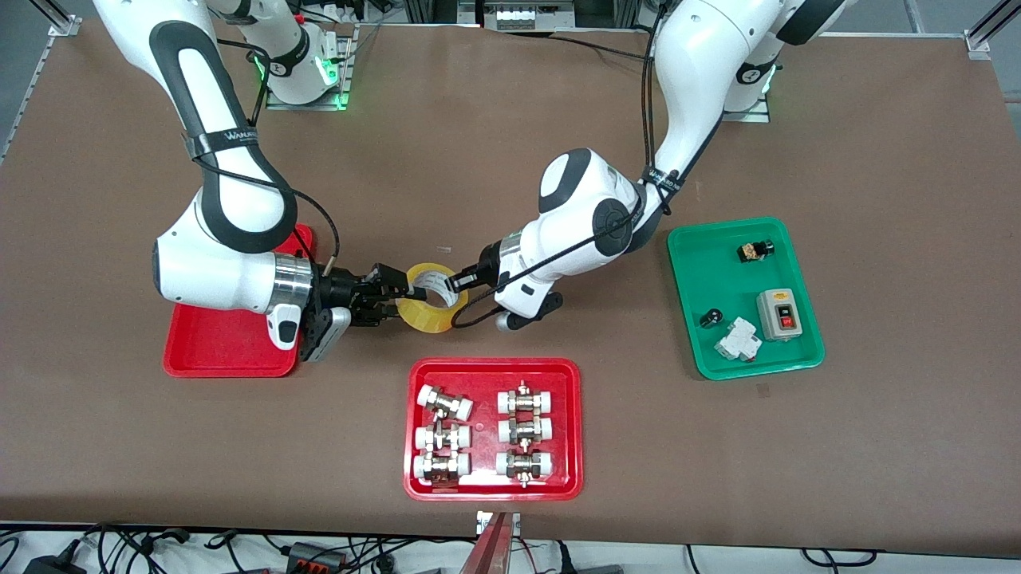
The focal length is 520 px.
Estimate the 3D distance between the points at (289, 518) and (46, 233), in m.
0.859
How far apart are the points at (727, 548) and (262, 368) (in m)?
0.958
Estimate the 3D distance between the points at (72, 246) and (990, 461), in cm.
195.5
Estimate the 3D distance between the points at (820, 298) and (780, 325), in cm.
14.6
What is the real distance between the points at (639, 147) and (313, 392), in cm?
90.4
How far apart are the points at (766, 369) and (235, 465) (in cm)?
105.6
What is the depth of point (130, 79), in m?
1.294
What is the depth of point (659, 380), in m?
1.055
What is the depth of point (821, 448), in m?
1.011
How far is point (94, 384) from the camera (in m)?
1.053
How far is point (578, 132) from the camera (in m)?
1.238
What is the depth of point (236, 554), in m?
0.956
